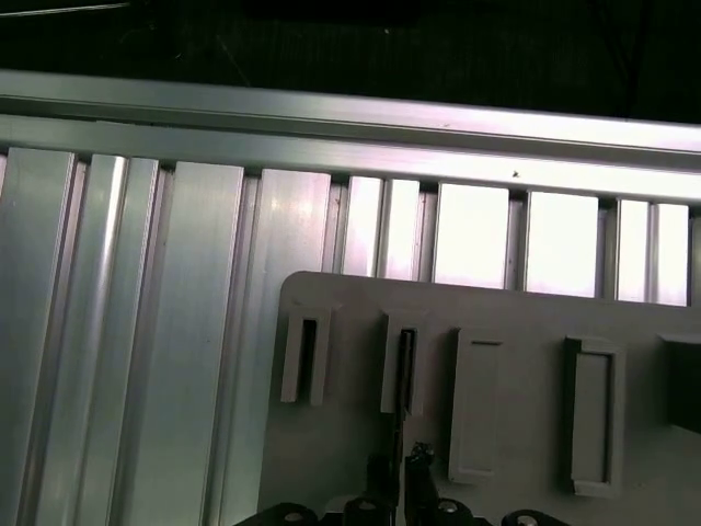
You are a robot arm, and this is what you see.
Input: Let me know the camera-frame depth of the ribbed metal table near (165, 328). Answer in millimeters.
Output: About 186 millimeters.
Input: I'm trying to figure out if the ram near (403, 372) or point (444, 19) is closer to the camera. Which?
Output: The nearer one is the ram near (403, 372).
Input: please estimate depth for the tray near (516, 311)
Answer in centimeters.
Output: That's 18.0 centimeters.
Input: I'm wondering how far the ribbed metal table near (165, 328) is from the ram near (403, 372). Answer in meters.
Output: The distance is about 0.103 meters.
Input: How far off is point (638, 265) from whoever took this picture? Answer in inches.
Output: It's 7.4 inches away.
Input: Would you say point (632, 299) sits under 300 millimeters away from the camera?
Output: Yes
